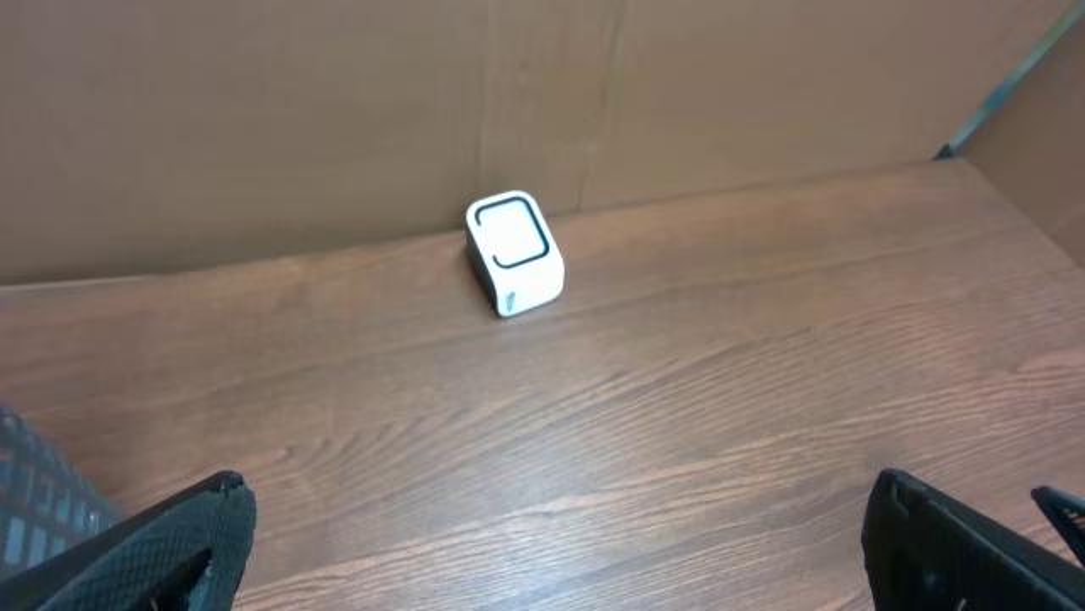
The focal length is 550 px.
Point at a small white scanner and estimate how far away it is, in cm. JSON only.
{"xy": [514, 253], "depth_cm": 63.8}
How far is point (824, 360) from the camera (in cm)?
68.7
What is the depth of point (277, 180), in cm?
61.2
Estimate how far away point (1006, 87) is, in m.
0.859
